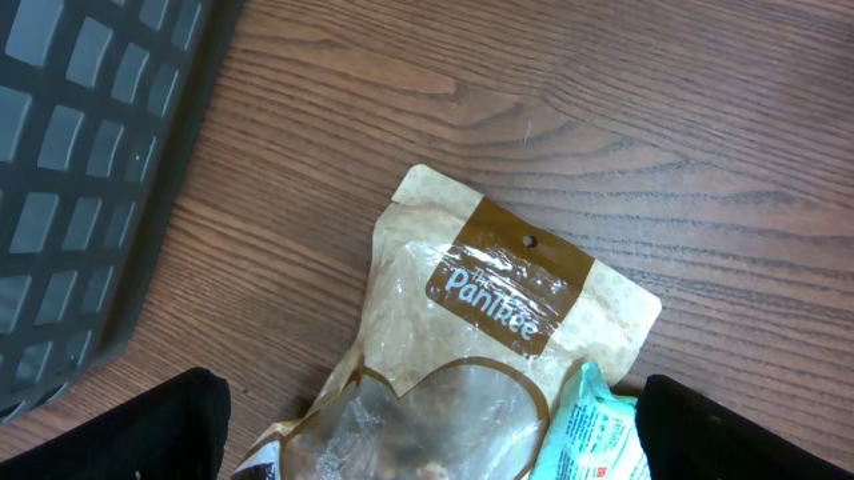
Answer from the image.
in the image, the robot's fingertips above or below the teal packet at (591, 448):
above
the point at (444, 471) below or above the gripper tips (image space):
below
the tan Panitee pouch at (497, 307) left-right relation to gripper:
right
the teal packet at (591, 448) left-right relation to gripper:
right
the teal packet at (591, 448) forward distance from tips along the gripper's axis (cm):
7.0
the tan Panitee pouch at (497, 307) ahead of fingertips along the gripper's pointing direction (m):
0.114
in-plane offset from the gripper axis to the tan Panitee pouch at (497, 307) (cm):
right: 3.6, then down: 5.6
